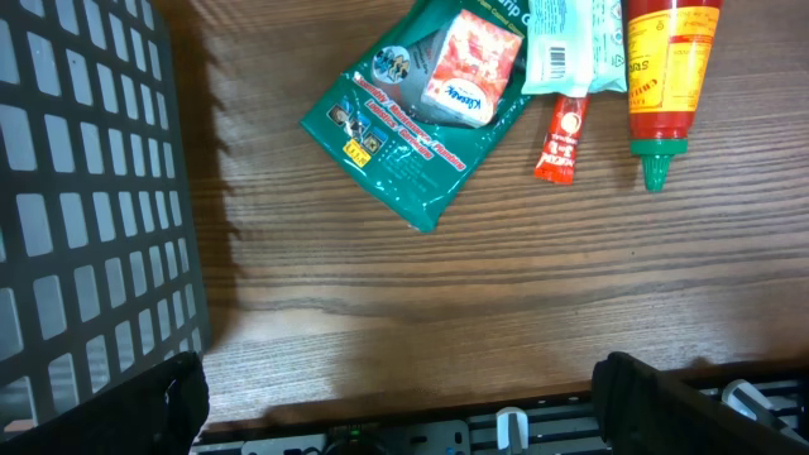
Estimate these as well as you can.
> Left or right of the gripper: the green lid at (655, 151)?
Right, no doubt.
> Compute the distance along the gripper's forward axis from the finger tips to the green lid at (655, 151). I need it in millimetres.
Still 247 millimetres.
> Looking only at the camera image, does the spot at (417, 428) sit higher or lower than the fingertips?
The spot at (417, 428) is lower in the camera image.
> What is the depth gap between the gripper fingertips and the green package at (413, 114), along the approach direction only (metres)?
The green package at (413, 114) is 0.262 metres ahead.
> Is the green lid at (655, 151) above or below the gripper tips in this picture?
The green lid at (655, 151) appears above the gripper tips in the picture.
